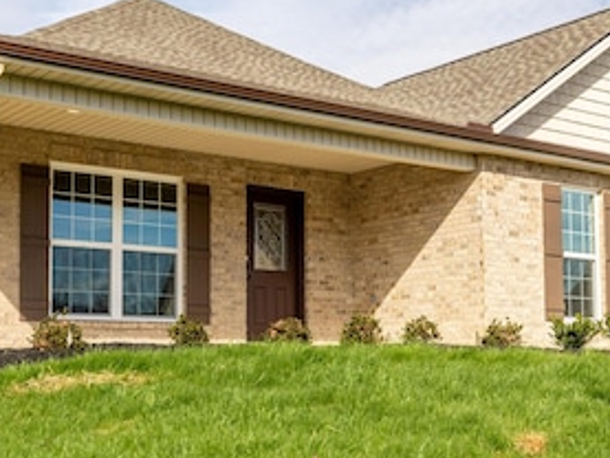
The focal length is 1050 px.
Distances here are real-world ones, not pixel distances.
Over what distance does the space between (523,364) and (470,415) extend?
260cm

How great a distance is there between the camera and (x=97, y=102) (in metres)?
10.9

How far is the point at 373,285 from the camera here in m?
15.9

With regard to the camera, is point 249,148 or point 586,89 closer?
point 249,148

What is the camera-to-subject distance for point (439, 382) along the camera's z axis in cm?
789

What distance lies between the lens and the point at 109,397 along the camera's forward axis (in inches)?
288

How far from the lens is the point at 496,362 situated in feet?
30.9

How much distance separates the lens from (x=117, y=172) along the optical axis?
44.2 ft

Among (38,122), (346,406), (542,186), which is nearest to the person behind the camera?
(346,406)

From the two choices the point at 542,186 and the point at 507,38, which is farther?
the point at 507,38

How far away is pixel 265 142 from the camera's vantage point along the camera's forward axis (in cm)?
1260

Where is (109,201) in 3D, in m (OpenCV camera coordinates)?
(-2.52, -0.36, 13.42)

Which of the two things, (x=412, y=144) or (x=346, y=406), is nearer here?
(x=346, y=406)

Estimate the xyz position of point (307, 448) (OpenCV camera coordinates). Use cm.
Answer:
(1, 124, 599)

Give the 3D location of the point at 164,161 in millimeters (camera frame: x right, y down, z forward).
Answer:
(-1870, -893, 13855)

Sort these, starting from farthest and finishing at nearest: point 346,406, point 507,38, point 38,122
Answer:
point 507,38
point 38,122
point 346,406

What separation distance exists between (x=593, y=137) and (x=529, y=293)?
314cm

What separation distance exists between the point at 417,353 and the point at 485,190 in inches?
224

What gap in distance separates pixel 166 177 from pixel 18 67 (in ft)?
13.1

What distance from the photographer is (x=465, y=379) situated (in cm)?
812

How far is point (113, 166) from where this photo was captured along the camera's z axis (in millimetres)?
13367

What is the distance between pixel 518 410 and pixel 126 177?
7677 millimetres

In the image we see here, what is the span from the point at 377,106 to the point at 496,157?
2161 millimetres
